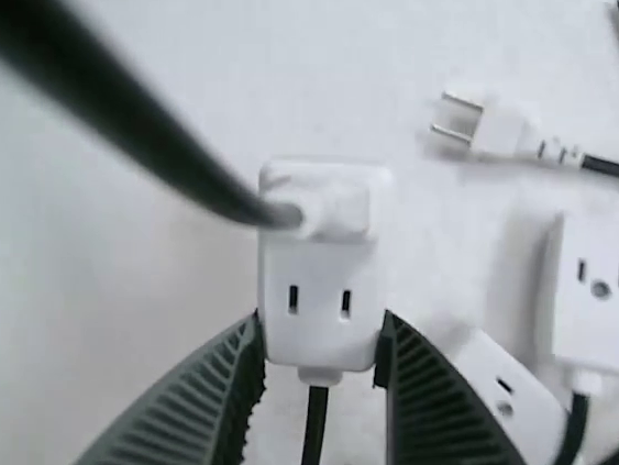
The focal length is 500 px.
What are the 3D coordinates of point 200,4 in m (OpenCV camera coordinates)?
(-0.047, -0.098, 0.216)

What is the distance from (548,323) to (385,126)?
9.3 centimetres

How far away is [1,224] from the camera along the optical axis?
236mm

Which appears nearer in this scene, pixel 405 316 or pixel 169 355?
pixel 405 316

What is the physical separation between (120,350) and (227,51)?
0.138 meters

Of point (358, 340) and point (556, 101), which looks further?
point (556, 101)

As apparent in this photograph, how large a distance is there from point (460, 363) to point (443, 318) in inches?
0.94

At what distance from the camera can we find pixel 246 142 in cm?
20.9

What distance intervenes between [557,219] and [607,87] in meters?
0.054

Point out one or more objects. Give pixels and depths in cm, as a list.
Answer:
- white outlet socket (317, 305): 11.8 cm
- loose plug (486, 128): 17.8 cm

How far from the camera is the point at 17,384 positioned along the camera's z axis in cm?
23.0

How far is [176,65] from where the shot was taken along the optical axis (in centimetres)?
21.8

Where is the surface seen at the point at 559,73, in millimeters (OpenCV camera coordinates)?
(91, -58, 183)

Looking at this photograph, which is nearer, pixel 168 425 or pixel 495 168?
pixel 168 425

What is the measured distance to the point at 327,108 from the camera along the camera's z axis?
0.663 ft

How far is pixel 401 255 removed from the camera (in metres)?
0.193

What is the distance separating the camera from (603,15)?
0.181m

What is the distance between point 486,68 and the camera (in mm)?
189
